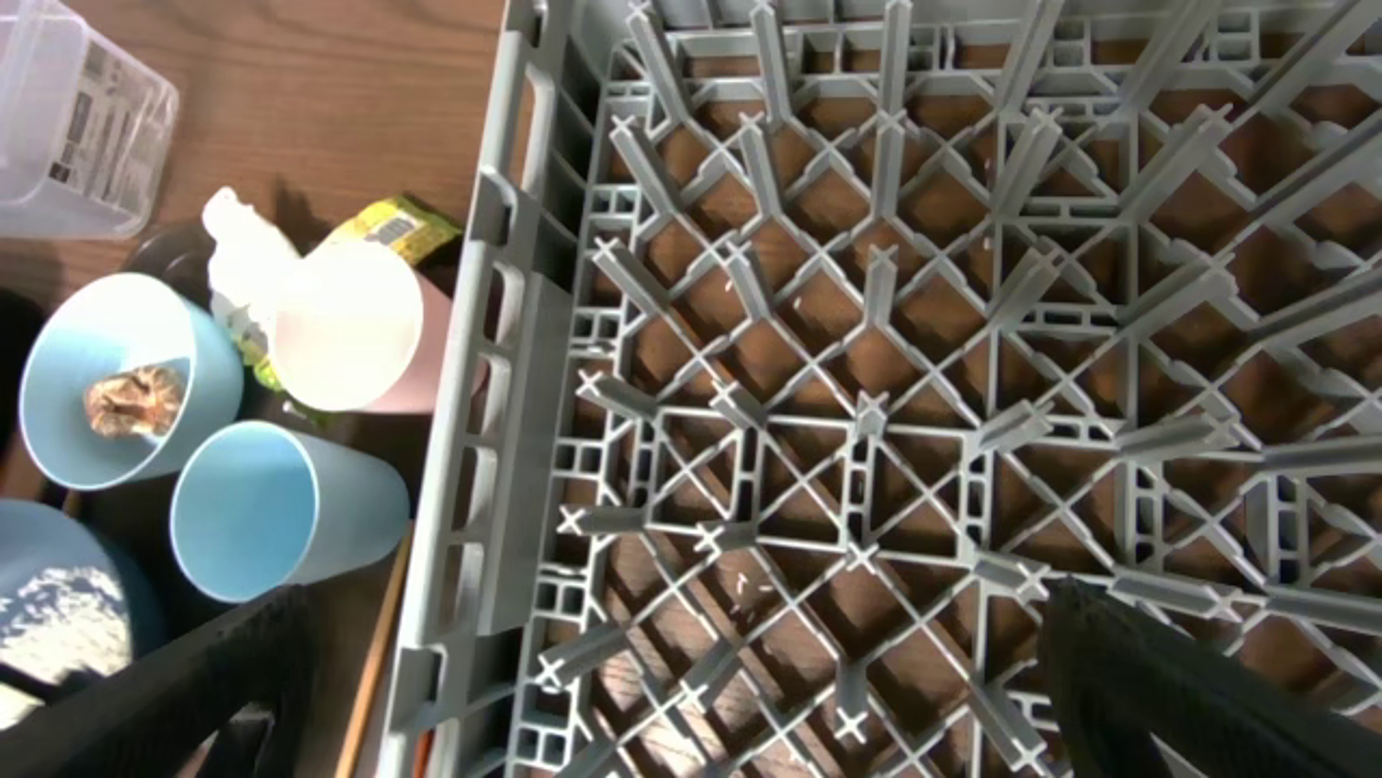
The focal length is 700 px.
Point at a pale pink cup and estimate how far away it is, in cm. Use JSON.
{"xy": [357, 333], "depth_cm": 30.5}
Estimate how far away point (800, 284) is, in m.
0.34
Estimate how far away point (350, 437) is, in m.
0.39
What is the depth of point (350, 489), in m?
0.32
